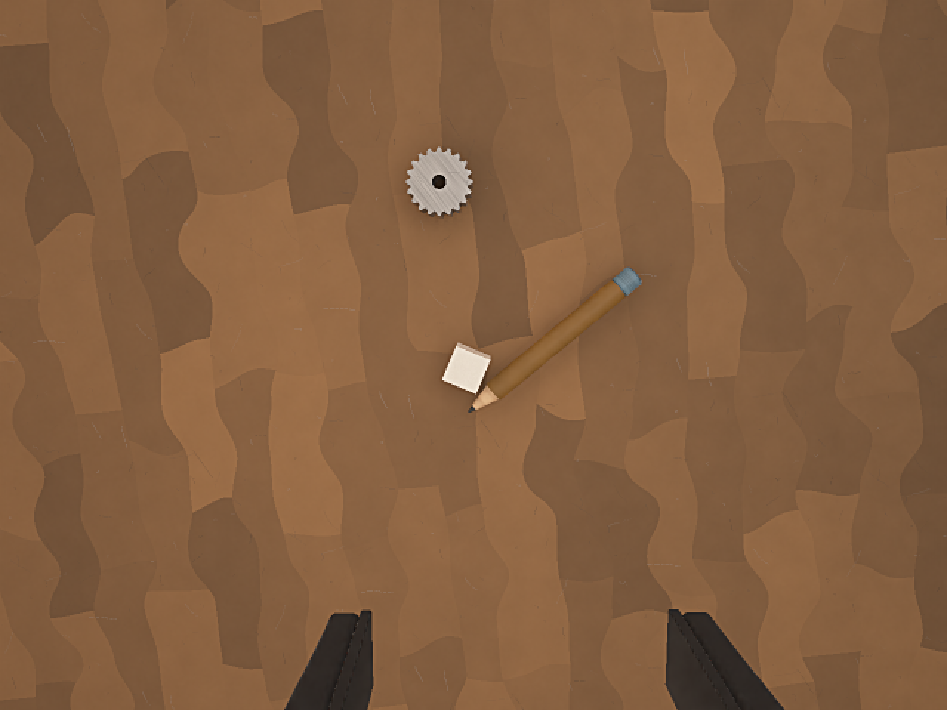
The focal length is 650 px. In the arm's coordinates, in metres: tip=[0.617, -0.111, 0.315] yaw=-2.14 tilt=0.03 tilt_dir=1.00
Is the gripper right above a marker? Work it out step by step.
Marker: pixel (558, 337)
Spot straight below the gripper: (501, 402)
Offset right in the picture ≈ 0.034 m
Offset up in the picture ≈ 0.042 m
Picture right, in the arm's axes = (cos(yaw), sin(yaw)) = (cos(-2.14), sin(-2.14)) = (-0.539, -0.842)
Picture up, in the arm's axes = (-sin(yaw), cos(yaw)) = (0.842, -0.539)
Move = offset right * picture right + offset up * picture up = 0.034 * (-0.539, -0.842) + 0.042 * (0.842, -0.539) = (0.017, -0.051) m
Target = tip + move = (0.617, -0.111) + (0.017, -0.051) = (0.634, -0.162) m
Length of the move = sqrt(0.017^2 + (-0.051)^2) = 0.054 m
Lined up (within 0.02 m)? 0.054 >= 0.02, so no
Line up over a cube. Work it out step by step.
Cube: pixel (466, 367)
Spot straight below the gripper: (501, 402)
Offset right in the picture ≈ -0.021 m
Offset up in the picture ≈ 0.025 m
Picture right, in the arm's axes = (cos(yaw), sin(yaw)) = (cos(-2.14), sin(-2.14)) = (-0.539, -0.842)
Picture up, in the arm's axes = (-sin(yaw), cos(yaw)) = (0.842, -0.539)
Move = offset right * picture right + offset up * picture up = -0.021 * (-0.539, -0.842) + 0.025 * (0.842, -0.539) = (0.032, 0.004) m
Target = tip + move = (0.617, -0.111) + (0.032, 0.004) = (0.649, -0.107) m
Length of the move = sqrt(0.032^2 + 0.004^2) = 0.032 m
Lined up before moving (within 0.02 m)? 0.032 >= 0.02, so no
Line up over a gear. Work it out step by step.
Gear: pixel (434, 173)
Spot straight below the gripper: (501, 402)
Offset right in the picture ≈ -0.039 m
Offset up in the picture ≈ 0.135 m
Picture right, in the arm's axes = (cos(yaw), sin(yaw)) = (cos(-2.14), sin(-2.14)) = (-0.539, -0.842)
Picture up, in the arm's axes = (-sin(yaw), cos(yaw)) = (0.842, -0.539)
Move = offset right * picture right + offset up * picture up = -0.039 * (-0.539, -0.842) + 0.135 * (0.842, -0.539) = (0.135, -0.040) m
Target = tip + move = (0.617, -0.111) + (0.135, -0.040) = (0.752, -0.151) m
Length of the move = sqrt(0.135^2 + (-0.040)^2) = 0.141 m
Lined up before moving (within 0.02 m)? 0.141 >= 0.02, so no
